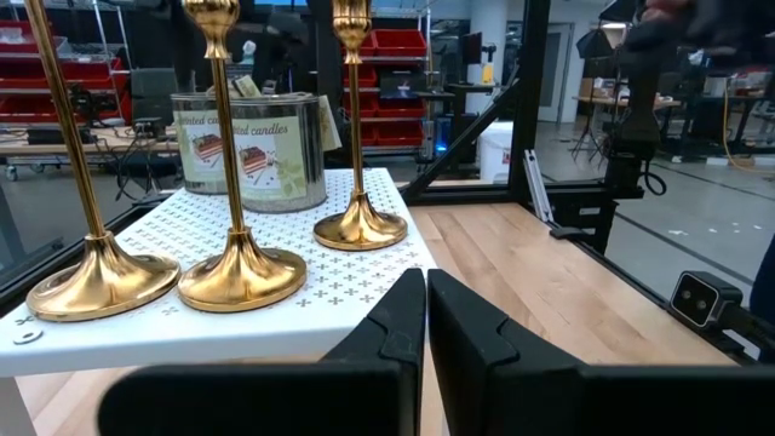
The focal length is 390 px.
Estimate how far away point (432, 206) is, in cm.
77.7
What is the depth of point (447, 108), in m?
3.637
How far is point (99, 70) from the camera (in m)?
3.635
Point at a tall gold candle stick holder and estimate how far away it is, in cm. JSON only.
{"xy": [365, 229], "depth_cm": 26.5}
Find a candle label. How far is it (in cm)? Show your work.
Location: (268, 138)
Opposite edges: (265, 118), (275, 200)
Apparent span = √((275 - 265)² + (200 - 118)²) = 83 px
True span ≈ 6.5 cm
Distance = focal length × true span / apparent span = 390 × 6.5 / 83 = 30.5 cm
